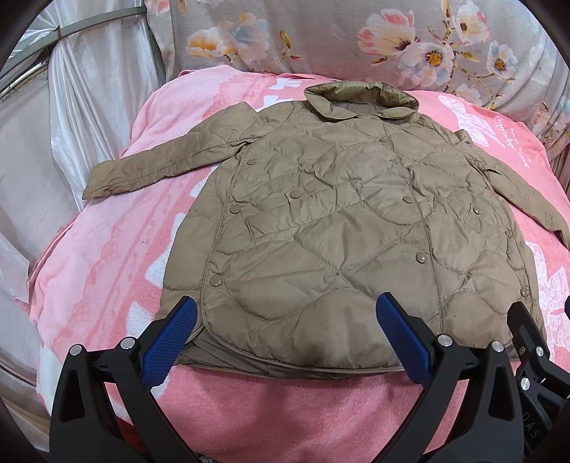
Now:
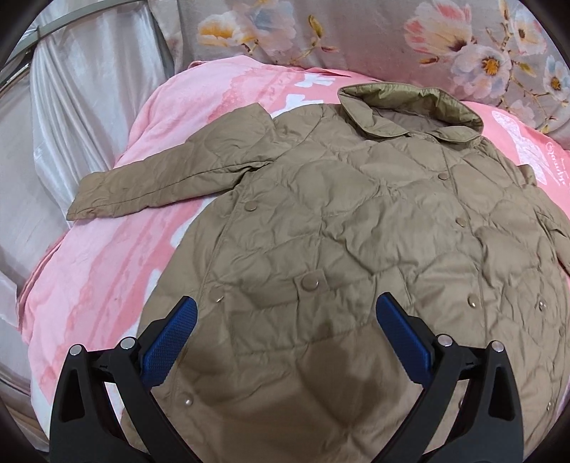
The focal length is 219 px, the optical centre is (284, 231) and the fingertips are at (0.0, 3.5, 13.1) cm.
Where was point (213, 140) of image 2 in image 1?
[215, 127]
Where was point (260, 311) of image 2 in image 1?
[266, 211]
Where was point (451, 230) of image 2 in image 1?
[384, 162]
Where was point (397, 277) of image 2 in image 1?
[349, 186]
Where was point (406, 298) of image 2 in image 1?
[357, 197]
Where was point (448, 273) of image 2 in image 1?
[384, 184]
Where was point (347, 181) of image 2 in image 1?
[312, 144]
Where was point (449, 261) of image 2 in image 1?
[383, 177]
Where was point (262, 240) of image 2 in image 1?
[262, 177]
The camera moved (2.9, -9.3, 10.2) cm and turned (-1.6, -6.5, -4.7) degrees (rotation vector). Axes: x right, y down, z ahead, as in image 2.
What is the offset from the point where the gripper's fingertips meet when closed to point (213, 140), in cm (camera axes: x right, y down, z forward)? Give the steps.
In image 1: (215, 127)
Lens distortion: significant, but it mostly cancels in the depth
Without the rotation = (215, 127) rotated by (1.6, 6.5, 4.7) degrees = (249, 118)
Parallax in x = 249 - 213 = 36 px
Pixels from centre = 249 - 284 = -35 px
Depth = (focal length × move right - pixels from centre × move ahead) / parallax = (219 × 2.9 - (-35) × 10.2) / 36 = (635.1 - (-357)) / 36 = 992.1 / 36 = 27.6 cm
Right of the camera ≈ -10.0 cm
Down from the camera ≈ -12.6 cm
From the fingertips = (right, down, depth) - fingertips = (-10.0, -12.6, 27.6) - (0.0, 3.5, 13.1) = (-10.0, -16.1, 14.5) cm
Would the fingertips close on that exact spot? no
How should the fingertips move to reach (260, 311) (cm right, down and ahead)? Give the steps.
In image 1: (266, 211)
Lens distortion: small
Without the rotation = (266, 211) rotated by (1.6, 6.5, 4.7) degrees = (293, 204)
Parallax in y = 204 - 311 = -107 px
Pixels from centre = 204 - 231 = -27 px
Depth = (focal length × move down - pixels from centre × move ahead) / parallax = (219 × (-9.3) - (-27) × 10.2) / (-107) = (-2036.7 - (-275.4)) / (-107) = -1761.3 / (-107) = 16.5 cm
Right of the camera ≈ -1.9 cm
Down from the camera ≈ 6.4 cm
From the fingertips = (right, down, depth) - fingertips = (-1.9, 6.4, 16.5) - (0.0, 3.5, 13.1) = (-1.9, 2.9, 3.4) cm
Would the fingertips close on that exact spot? no
